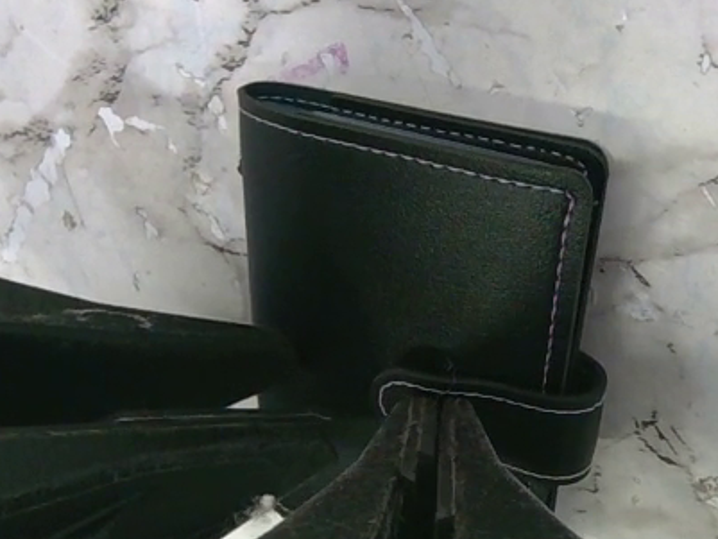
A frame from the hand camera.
Along the viewing direction, how far away is pixel (434,484) in inches? Round it. Leave out the unit.
4
Compute the depth of pixel (366,437) in camera coordinates. Give it in inches. Round it. Leave out the unit.
6
Estimate the distance between the camera and pixel (516,68). Give it in inches. Round it. Leave out the unit.
5
Are the camera and pixel (0,310) separated by more than 10 inches?
Nope.
Guess how far pixel (622,493) is from the lens. Give it in inches. Round it. Leave out the unit.
6
Report the depth value at pixel (412,215). Give it in inches. Round it. Leave out the unit.
6
Looking at this photo, what's the depth of pixel (623,194) in inches? Round it. Leave out the unit.
5
